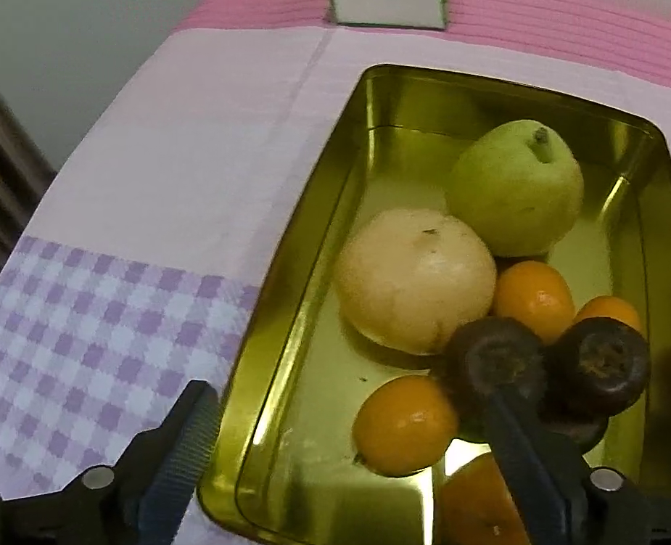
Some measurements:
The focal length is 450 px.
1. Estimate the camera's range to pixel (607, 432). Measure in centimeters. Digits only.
16.3
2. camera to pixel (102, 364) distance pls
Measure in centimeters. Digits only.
20.5
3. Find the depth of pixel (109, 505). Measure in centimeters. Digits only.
6.6
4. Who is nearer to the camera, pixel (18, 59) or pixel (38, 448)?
pixel (38, 448)
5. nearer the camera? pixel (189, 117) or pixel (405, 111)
pixel (405, 111)
